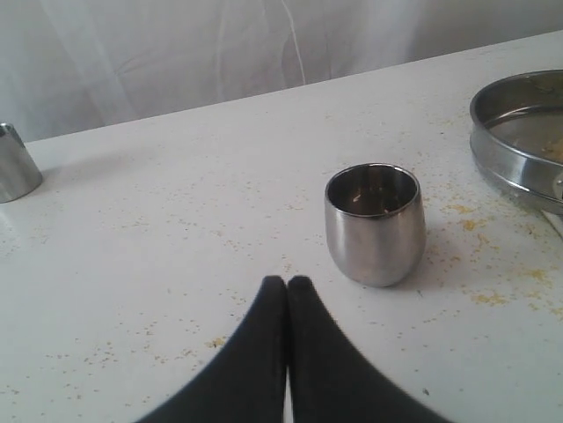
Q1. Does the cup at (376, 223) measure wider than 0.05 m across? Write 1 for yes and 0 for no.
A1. 1

